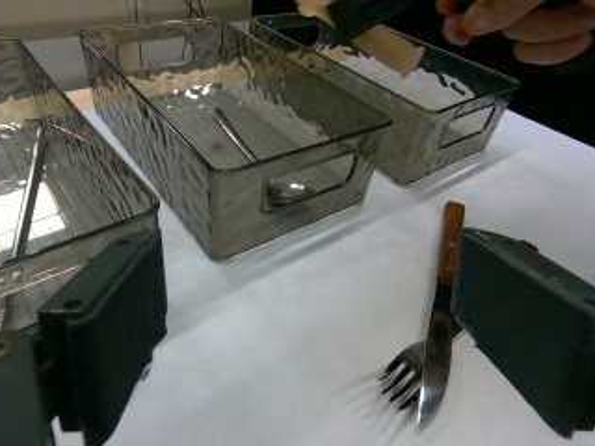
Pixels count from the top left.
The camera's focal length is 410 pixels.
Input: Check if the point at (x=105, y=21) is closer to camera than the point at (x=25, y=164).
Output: no
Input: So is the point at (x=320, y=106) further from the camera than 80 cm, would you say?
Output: no
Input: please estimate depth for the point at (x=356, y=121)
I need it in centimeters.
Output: That's 33.2 cm.
